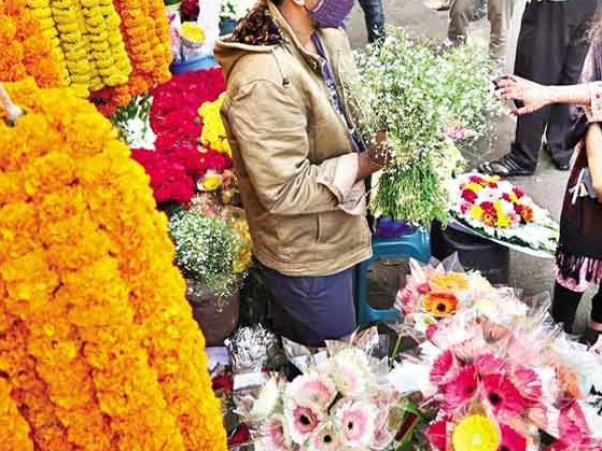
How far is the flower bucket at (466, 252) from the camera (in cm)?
333.2
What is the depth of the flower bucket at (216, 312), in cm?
262.1
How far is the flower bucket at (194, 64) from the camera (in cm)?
394.3
